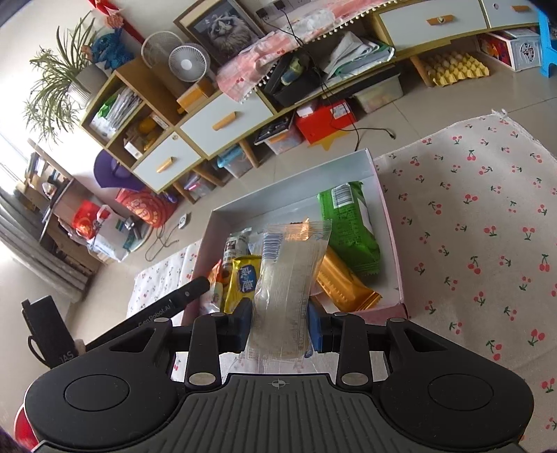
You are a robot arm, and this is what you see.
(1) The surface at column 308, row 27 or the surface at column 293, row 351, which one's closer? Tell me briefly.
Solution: The closer one is the surface at column 293, row 351.
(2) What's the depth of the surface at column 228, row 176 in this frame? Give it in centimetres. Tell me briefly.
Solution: Looks like 128.0 cm.
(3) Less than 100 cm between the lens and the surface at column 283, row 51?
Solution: yes
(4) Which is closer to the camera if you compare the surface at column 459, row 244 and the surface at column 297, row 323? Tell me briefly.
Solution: The surface at column 297, row 323 is closer to the camera.
